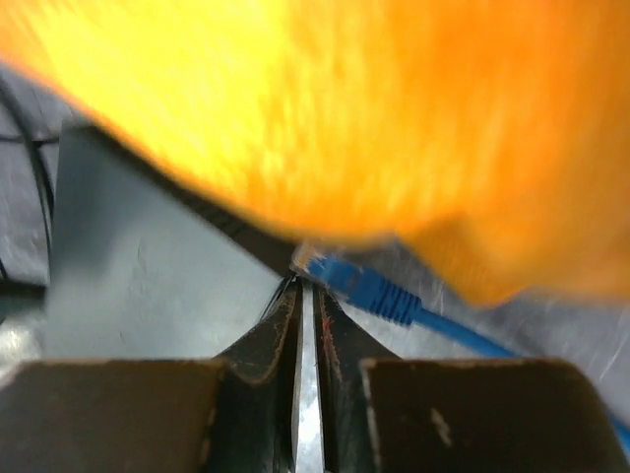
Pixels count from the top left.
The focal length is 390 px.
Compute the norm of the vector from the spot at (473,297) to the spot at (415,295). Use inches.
0.8 inches
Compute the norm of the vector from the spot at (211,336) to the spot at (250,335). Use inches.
2.7 inches
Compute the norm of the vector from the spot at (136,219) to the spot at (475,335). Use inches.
5.3 inches
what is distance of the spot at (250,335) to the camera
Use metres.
0.094 metres
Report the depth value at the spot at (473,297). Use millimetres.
125 millimetres
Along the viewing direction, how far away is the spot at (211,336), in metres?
0.156 metres
